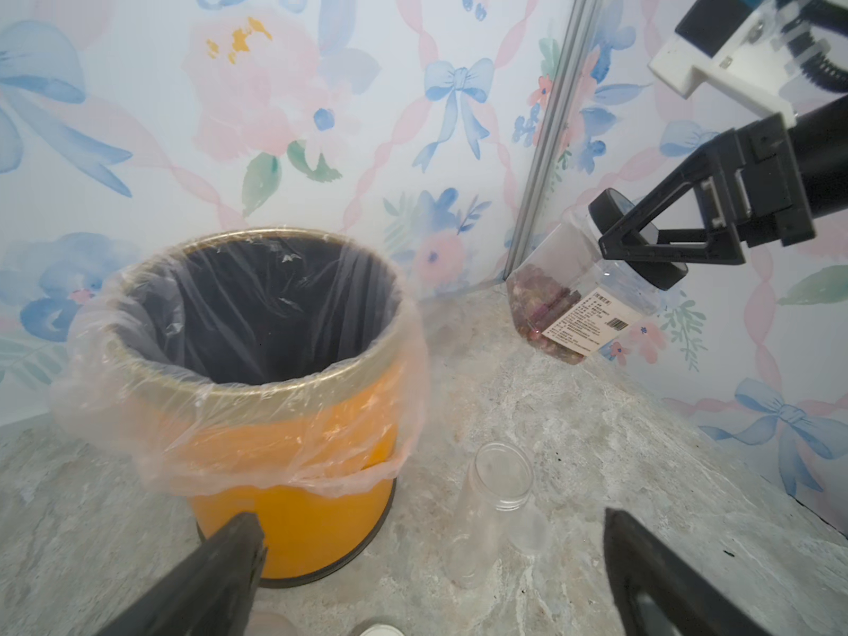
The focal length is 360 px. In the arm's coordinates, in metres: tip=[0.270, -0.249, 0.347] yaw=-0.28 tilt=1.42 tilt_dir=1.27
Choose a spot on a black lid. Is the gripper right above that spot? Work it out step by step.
Black lid: pixel (608, 208)
Spot straight below the gripper: below the image
Error right in the image ≈ 0.131 m
Error up in the image ≈ 0.219 m
Image right, in the arm's axes = (cos(yaw), sin(yaw)) = (cos(-0.28), sin(-0.28)) = (0.961, -0.276)
Image up, in the arm's axes = (-sin(yaw), cos(yaw)) = (0.276, 0.961)
Move = error right × image right + error up × image up = 0.131 × (0.961, -0.276) + 0.219 × (0.276, 0.961) = (0.186, 0.174) m
New position = tip + move = (0.270, -0.249) + (0.186, 0.174) = (0.456, -0.075) m
Length of the move = √(0.186² + 0.174²) = 0.255 m
Lined up (within 0.02 m)? 0.255 ≥ 0.02, so no
